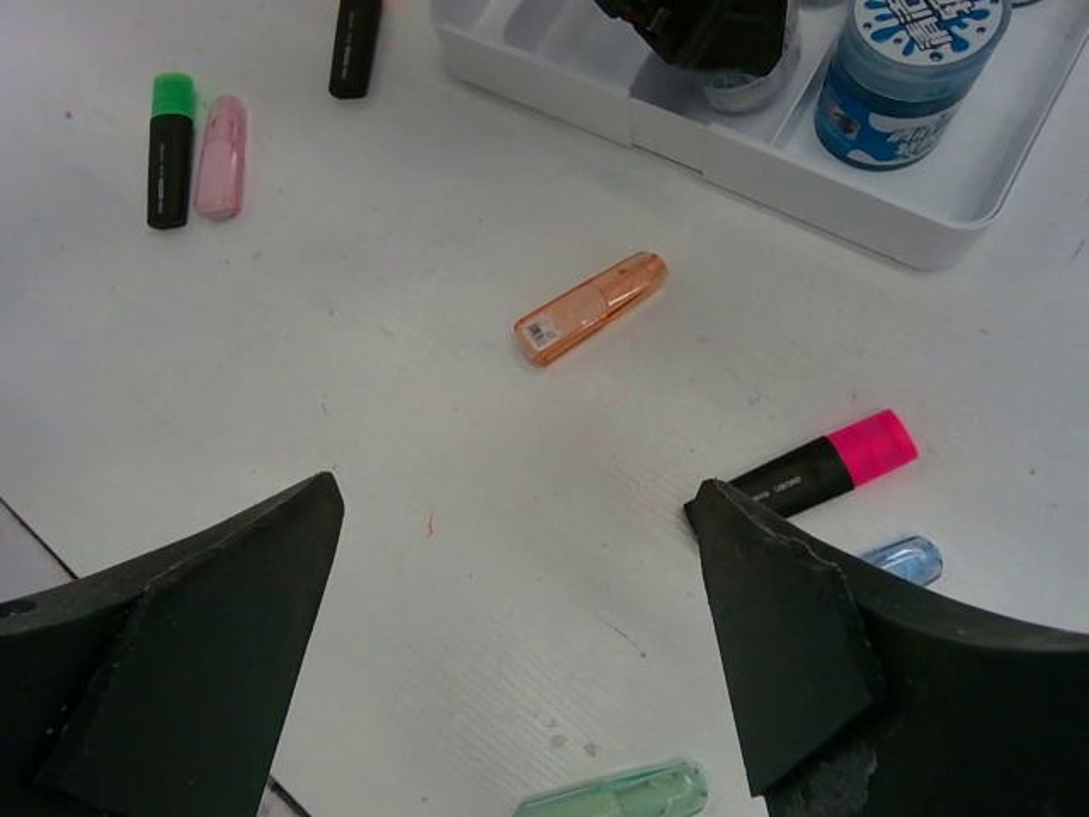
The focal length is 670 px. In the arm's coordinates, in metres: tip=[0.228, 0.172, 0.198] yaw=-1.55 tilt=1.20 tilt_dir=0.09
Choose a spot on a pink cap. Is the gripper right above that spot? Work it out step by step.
Pink cap: pixel (875, 446)
Going straight down, the gripper lands at: (598, 564)
Offset right in the image ≈ 0.126 m
Offset up in the image ≈ 0.048 m
Image right, in the arm's axes = (cos(yaw), sin(yaw)) = (cos(-1.55), sin(-1.55)) = (0.021, -1.000)
Image up, in the arm's axes = (-sin(yaw), cos(yaw)) = (1.000, 0.021)
Move = offset right × image right + offset up × image up = 0.126 × (0.021, -1.000) + 0.048 × (1.000, 0.021) = (0.051, -0.125) m
Goal = tip + move = (0.228, 0.172) + (0.051, -0.125) = (0.279, 0.047) m
Length of the move = √(0.051² + (-0.125)²) = 0.135 m
Lined up (within 0.02 m)? 0.135 ≥ 0.02, so no
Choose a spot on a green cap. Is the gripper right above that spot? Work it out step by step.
Green cap: pixel (174, 96)
Going straight down, the gripper lands at: (598, 564)
Offset right in the image ≈ -0.264 m
Offset up in the image ≈ 0.294 m
Image right, in the arm's axes = (cos(yaw), sin(yaw)) = (cos(-1.55), sin(-1.55)) = (0.021, -1.000)
Image up, in the arm's axes = (-sin(yaw), cos(yaw)) = (1.000, 0.021)
Move = offset right × image right + offset up × image up = -0.264 × (0.021, -1.000) + 0.294 × (1.000, 0.021) = (0.288, 0.270) m
Goal = tip + move = (0.228, 0.172) + (0.288, 0.270) = (0.516, 0.442) m
Length of the move = √(0.288² + 0.270²) = 0.395 m
Lined up (within 0.02 m)? 0.395 ≥ 0.02, so no
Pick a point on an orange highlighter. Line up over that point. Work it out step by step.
Orange highlighter: pixel (587, 308)
Going straight down, the gripper lands at: (598, 564)
Offset right in the image ≈ -0.001 m
Offset up in the image ≈ 0.126 m
Image right, in the arm's axes = (cos(yaw), sin(yaw)) = (cos(-1.55), sin(-1.55)) = (0.021, -1.000)
Image up, in the arm's axes = (-sin(yaw), cos(yaw)) = (1.000, 0.021)
Move = offset right × image right + offset up × image up = -0.001 × (0.021, -1.000) + 0.126 × (1.000, 0.021) = (0.126, 0.004) m
Goal = tip + move = (0.228, 0.172) + (0.126, 0.004) = (0.354, 0.176) m
Length of the move = √(0.126² + 0.004²) = 0.126 m
Already lined up (within 0.02 m)? 0.126 ≥ 0.02, so no
